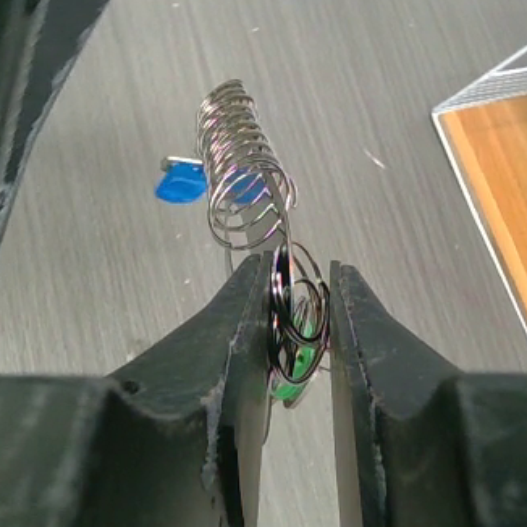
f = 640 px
### fingertips to the coil at x=252, y=194, forward component along the gripper's axis only (mm)?
19 mm

### The coil at x=252, y=194 is to the right of the end effector, true?
nope

